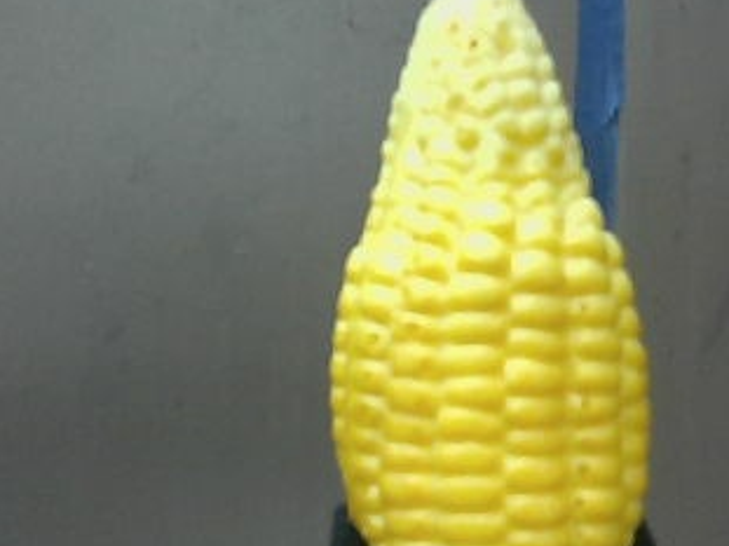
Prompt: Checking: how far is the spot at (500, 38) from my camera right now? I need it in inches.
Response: 5.0

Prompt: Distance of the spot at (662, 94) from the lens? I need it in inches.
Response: 9.4

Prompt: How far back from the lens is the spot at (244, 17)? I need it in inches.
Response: 10.2

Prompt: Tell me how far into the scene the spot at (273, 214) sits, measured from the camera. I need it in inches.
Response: 10.6

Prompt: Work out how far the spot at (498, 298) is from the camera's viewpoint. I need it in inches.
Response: 4.9

